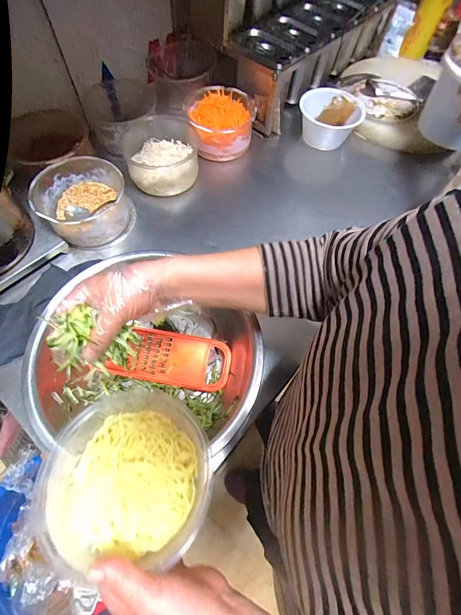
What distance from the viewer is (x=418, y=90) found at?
3.051 feet

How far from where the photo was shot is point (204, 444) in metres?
0.321

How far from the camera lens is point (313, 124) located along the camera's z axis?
29.53 inches

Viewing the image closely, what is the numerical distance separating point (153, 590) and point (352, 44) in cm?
131.4

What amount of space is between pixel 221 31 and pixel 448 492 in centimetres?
95.2

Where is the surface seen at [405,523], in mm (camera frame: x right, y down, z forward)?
(98, 120, 169)

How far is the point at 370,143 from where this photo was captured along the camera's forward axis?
2.814ft

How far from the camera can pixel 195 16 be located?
70.9cm

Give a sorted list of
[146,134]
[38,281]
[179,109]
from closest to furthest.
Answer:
[38,281]
[146,134]
[179,109]

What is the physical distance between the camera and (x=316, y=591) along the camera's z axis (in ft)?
0.657

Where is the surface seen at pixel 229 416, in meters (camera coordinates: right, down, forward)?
(-0.002, 0.166, 0.464)

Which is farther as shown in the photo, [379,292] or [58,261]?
[58,261]

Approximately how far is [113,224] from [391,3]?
1040 millimetres

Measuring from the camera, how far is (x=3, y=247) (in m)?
0.581

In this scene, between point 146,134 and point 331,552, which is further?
point 146,134

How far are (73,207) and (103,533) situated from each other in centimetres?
60.8

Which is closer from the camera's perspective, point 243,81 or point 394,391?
point 394,391

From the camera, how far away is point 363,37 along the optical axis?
3.074ft

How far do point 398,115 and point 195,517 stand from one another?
3.493 ft

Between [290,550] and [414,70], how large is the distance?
4.953ft

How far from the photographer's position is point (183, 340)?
527mm

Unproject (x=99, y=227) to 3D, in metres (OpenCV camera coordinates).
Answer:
(-0.268, -0.164, 0.621)

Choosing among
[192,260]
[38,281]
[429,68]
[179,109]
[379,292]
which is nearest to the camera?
[379,292]
